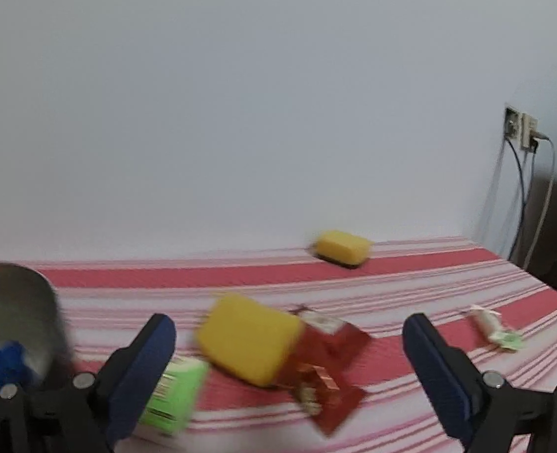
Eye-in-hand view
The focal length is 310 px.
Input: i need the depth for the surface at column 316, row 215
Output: It's roughly 43.0 centimetres from the lens.
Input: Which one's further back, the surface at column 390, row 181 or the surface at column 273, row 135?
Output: The surface at column 390, row 181, by depth.
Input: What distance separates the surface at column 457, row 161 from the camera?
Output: That's 48.0 centimetres.
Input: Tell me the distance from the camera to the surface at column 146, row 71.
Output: Close to 29.6 centimetres.
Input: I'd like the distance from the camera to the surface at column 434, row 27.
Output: It's 37.4 centimetres away.
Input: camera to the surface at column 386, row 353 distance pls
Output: Estimated at 23.4 centimetres.
